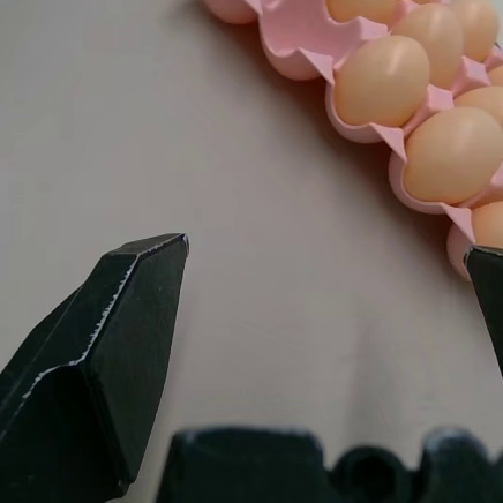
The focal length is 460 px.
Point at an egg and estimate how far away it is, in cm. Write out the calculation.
Location: (455, 150)
Edge pixels: (449, 202), (459, 108)
Span in the image = √((459 - 449)² + (202 - 108)²) = 95 px
True span ≈ 4.2 cm
Distance = focal length × true span / span in the image = 460 × 4.2 / 95 = 20.3 cm
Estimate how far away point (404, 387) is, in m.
0.170
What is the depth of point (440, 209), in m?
0.197
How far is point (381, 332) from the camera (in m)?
0.179
